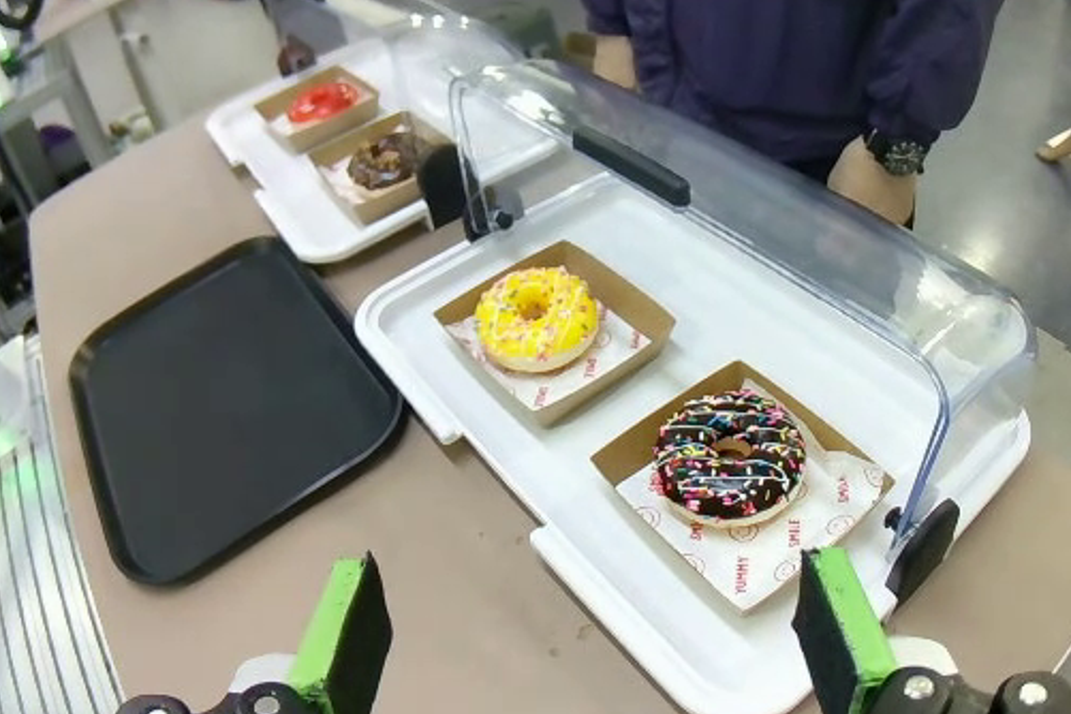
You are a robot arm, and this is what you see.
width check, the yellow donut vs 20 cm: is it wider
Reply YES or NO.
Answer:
NO
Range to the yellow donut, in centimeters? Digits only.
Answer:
56.5
